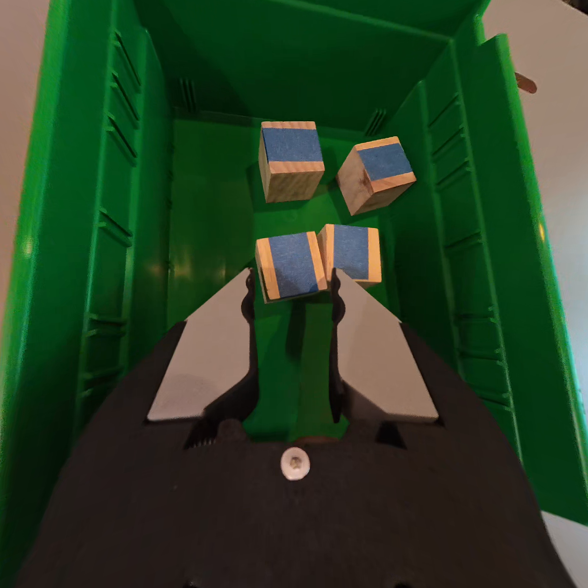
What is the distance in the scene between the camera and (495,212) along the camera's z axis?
0.139 metres

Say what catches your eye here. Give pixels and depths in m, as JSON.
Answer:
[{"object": "neighbour cube", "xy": [350, 251], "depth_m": 0.165}, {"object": "bin", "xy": [95, 222], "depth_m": 0.105}]

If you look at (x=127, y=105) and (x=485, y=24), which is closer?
(x=127, y=105)

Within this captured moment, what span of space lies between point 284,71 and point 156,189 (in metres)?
0.126

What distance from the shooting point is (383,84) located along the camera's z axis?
0.625 feet

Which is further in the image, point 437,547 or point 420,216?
point 420,216

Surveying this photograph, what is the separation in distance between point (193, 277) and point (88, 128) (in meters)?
0.098

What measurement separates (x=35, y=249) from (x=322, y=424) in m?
0.185

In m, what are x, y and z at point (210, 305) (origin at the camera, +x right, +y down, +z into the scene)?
(-0.034, 0.005, 0.101)

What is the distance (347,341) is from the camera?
0.085 m

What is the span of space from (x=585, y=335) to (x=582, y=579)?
0.676 ft

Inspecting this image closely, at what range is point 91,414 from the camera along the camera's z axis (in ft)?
0.329

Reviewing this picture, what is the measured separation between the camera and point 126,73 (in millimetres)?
130

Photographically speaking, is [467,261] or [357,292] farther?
[467,261]

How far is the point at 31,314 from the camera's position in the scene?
0.251ft

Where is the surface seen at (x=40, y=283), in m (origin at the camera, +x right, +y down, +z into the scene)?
(-0.082, -0.003, 0.080)

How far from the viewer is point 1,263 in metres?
0.162

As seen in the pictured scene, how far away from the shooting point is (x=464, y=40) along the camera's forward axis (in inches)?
6.13
